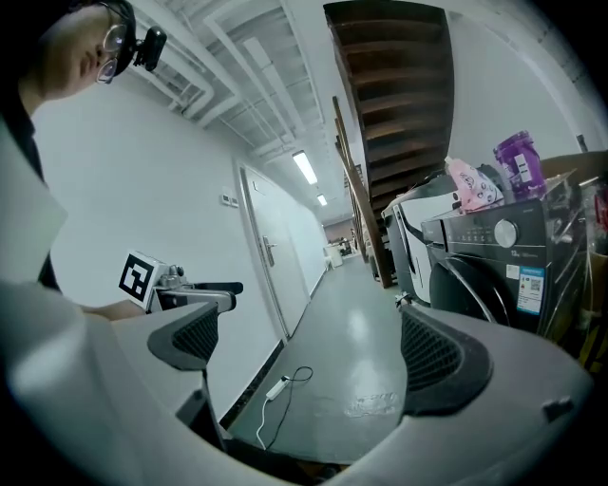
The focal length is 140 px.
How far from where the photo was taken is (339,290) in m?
2.411

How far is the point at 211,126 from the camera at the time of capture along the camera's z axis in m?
1.099

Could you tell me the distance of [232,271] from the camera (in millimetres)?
1019

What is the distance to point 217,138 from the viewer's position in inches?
46.25

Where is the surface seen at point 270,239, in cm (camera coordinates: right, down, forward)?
(-40.0, 1.0, 166.2)

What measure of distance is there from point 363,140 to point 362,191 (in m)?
0.770

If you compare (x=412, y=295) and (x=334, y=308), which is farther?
(x=334, y=308)

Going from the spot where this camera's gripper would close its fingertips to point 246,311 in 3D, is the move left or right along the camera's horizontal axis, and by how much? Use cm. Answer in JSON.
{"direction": "left", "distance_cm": 43.8}

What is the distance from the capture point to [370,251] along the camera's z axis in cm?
217.7

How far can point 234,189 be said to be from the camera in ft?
4.265

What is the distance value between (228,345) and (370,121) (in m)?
2.240

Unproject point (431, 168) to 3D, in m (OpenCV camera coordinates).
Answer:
(1.818, -1.005, 1.528)

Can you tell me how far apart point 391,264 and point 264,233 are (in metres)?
1.837

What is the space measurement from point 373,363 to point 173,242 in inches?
57.40

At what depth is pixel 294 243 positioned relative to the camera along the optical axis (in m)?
2.426

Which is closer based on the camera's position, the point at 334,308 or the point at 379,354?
the point at 379,354

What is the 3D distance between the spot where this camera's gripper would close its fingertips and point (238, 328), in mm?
1059

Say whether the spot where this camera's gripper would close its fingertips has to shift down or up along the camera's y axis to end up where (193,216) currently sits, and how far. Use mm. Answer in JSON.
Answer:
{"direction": "up", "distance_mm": 199}

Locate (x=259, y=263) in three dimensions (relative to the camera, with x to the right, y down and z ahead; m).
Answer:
(-0.437, 0.242, 1.366)

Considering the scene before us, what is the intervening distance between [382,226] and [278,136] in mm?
1981

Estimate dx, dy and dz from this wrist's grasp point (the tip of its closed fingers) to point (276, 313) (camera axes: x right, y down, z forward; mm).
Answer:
(-265, 693, 1214)

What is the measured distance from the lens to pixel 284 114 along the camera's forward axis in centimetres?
138.8

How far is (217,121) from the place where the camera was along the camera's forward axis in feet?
3.912

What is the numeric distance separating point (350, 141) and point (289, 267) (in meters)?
1.922

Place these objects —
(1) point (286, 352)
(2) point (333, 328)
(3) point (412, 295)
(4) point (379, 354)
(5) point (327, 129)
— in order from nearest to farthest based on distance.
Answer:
(4) point (379, 354), (3) point (412, 295), (1) point (286, 352), (2) point (333, 328), (5) point (327, 129)

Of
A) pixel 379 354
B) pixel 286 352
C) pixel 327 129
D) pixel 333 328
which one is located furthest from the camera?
pixel 327 129
